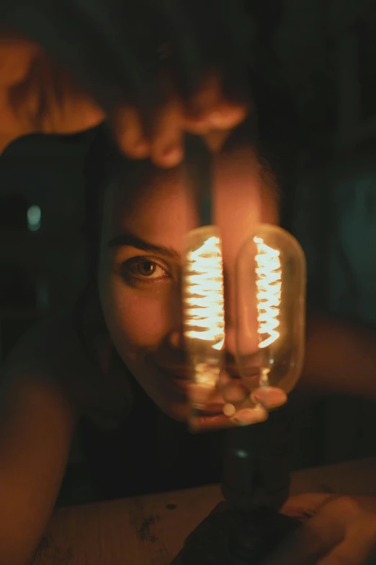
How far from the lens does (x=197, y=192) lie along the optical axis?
0.37m

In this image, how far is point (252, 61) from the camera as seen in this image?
0.37 m

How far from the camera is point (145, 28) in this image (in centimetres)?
28

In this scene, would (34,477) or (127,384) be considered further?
(127,384)

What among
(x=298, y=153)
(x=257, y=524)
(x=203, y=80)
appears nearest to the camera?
(x=203, y=80)

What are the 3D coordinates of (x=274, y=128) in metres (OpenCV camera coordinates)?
(0.08, -0.14, 0.41)

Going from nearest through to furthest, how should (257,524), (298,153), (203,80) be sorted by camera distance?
(203,80)
(257,524)
(298,153)

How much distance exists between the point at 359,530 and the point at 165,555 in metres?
0.17

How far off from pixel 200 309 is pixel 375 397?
11.3 inches

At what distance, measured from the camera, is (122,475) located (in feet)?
1.97

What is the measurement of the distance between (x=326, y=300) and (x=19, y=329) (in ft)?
1.19

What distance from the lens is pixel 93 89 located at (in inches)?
11.8

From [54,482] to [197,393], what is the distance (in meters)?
0.18

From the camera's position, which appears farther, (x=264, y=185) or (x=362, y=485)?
(x=362, y=485)

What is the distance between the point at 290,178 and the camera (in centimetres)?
44

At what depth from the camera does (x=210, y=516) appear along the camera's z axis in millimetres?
416

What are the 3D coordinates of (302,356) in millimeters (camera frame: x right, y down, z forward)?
(117, 75, 455)

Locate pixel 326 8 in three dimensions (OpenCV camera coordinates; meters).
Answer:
(0.14, -0.28, 0.46)

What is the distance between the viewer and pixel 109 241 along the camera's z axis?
441 millimetres

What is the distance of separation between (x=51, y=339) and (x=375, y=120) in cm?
45

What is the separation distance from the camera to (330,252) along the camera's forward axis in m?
0.52

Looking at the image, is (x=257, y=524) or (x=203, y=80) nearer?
(x=203, y=80)

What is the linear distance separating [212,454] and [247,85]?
0.43m
